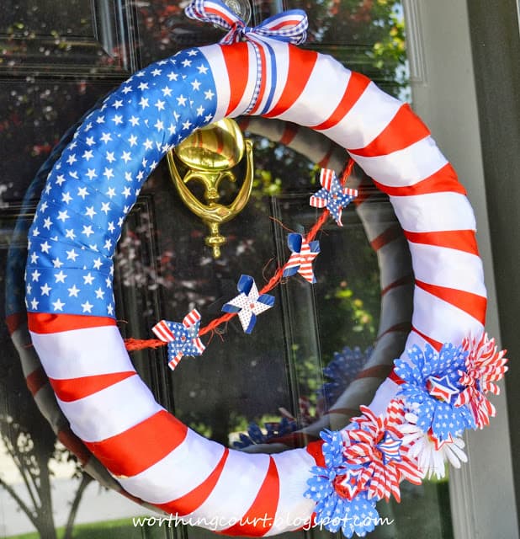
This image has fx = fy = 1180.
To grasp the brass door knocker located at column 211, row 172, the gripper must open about 0.09 m.
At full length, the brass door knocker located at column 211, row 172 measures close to 0.14 m.
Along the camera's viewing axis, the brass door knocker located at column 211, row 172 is 1.31 m out.
